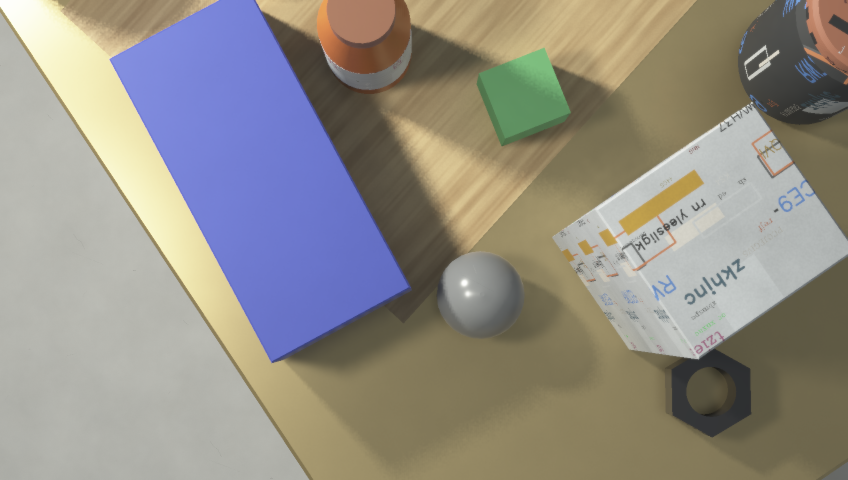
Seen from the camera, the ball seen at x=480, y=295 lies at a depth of 29 in.
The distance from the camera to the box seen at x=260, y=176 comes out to 28 in.
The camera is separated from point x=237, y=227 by 28 in.
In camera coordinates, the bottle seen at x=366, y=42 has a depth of 26 in.
